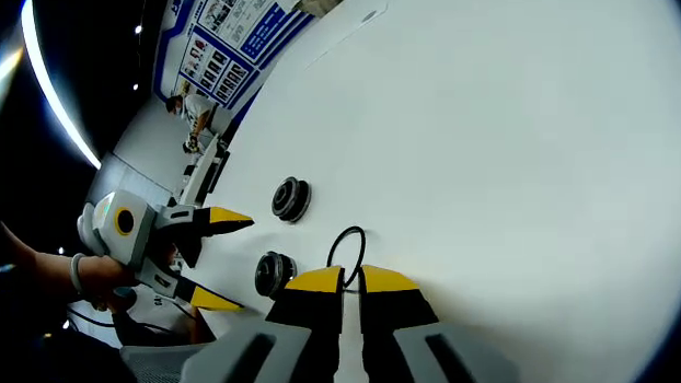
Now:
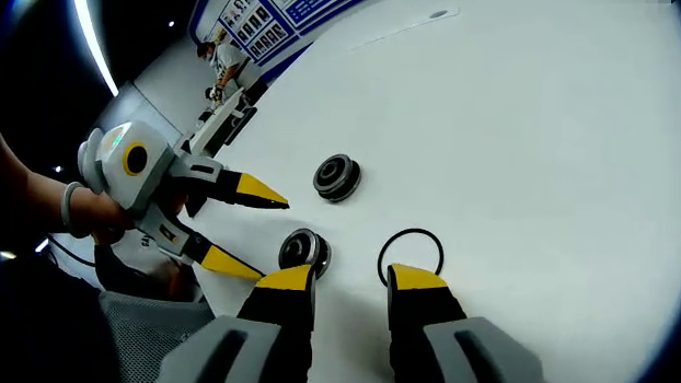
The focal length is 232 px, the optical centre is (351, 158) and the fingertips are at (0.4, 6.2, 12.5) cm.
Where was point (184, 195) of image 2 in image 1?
[171, 244]
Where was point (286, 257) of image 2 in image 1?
[259, 280]
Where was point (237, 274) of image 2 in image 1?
[223, 307]
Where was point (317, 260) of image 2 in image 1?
[283, 277]
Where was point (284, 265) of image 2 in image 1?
[258, 288]
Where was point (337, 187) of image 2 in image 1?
[289, 208]
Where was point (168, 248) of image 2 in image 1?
[164, 294]
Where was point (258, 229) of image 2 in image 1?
[239, 259]
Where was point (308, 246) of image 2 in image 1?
[273, 267]
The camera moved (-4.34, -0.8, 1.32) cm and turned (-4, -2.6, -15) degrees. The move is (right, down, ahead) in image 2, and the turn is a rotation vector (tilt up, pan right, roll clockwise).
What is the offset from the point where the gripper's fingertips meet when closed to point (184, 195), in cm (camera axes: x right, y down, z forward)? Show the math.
In image 1: (171, 244)
Lens distortion: too large to triangulate
Depth ~ 18.9 cm
Right of the camera ~ -16.9 cm
Down from the camera ~ 3.7 cm
From the fingertips = (right, down, depth) - fingertips = (-16.9, 3.7, 18.9) - (0.4, 6.2, 12.5) = (-17.3, -2.5, 6.4) cm
Between the fingers? no
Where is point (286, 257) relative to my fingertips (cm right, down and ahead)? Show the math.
In image 1: (259, 280)
Lens distortion: too large to triangulate
Depth ~ 16.3 cm
Right of the camera ~ -5.0 cm
Down from the camera ~ 7.7 cm
From the fingertips = (right, down, depth) - fingertips = (-5.0, 7.7, 16.3) - (0.4, 6.2, 12.5) = (-5.4, 1.5, 3.8) cm
Between the fingers? no
